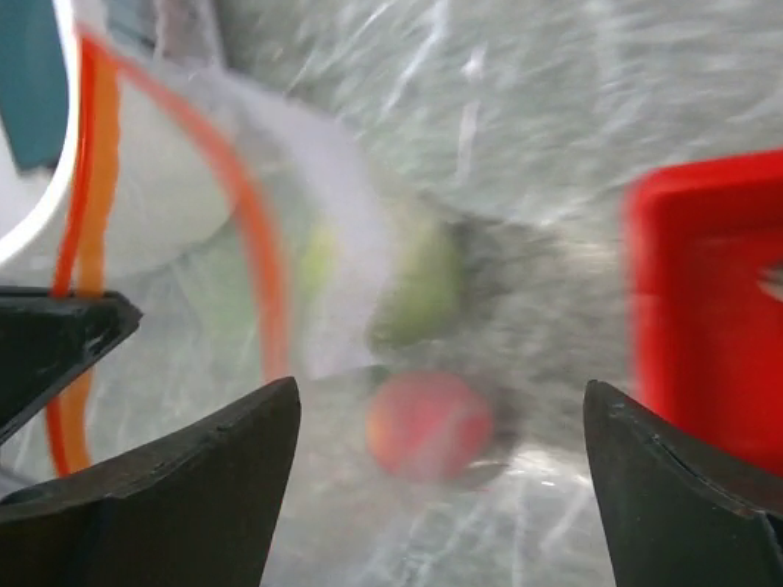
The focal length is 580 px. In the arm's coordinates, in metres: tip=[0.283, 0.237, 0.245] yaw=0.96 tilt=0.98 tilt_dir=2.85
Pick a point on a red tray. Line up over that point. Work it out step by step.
Red tray: at (746, 371)
Going straight down, the gripper lands at: (615, 365)
Gap right in the image ≈ 0.074 m
Gap up in the image ≈ -0.003 m
Image right, in the arm's axes = (cos(yaw), sin(yaw)) = (cos(0.96), sin(0.96)) = (0.574, 0.819)
Image up, in the arm's axes = (-sin(yaw), cos(yaw)) = (-0.819, 0.574)
Move = gap right × image right + gap up × image up = 0.074 × (0.574, 0.819) + (-0.003) × (-0.819, 0.574) = (0.045, 0.059) m
Target = tip + move = (0.283, 0.237) + (0.045, 0.059) = (0.328, 0.296) m
Distance to move = √(0.045² + 0.059²) = 0.074 m
Lined up already (within 0.02 m)? 0.074 ≥ 0.02, so no
